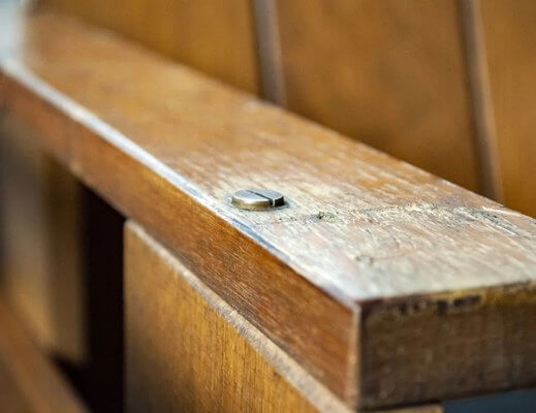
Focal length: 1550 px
<question>Need the metal fastener @ (257, 199)'s length. [cm] Number only.</question>
<answer>1.6</answer>
